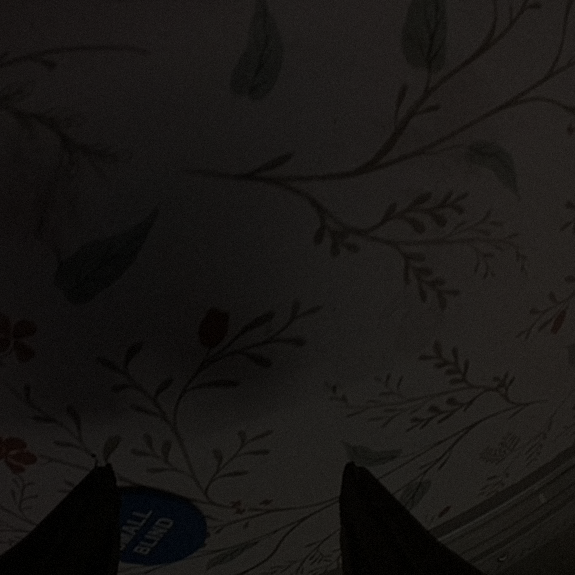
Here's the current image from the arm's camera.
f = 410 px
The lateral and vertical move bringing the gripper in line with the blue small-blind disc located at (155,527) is 2.8 cm left and 5.3 cm down.
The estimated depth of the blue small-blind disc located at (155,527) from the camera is 13.3 cm.
